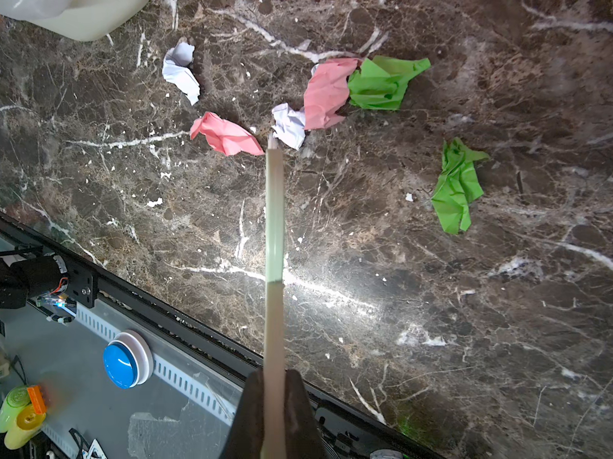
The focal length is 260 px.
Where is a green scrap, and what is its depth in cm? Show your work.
Position in the image: (459, 190)
Opposite edges: (449, 233), (467, 147)
Span in the image = sqrt((467 - 449)^2 + (233 - 147)^2) = 88 px
True span ≈ 6.8 cm
Depth = focal length * true span / span in the image = 260 * 6.8 / 88 = 20.1 cm
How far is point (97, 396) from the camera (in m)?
0.515
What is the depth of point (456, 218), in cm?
21.2
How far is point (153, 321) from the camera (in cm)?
41.6
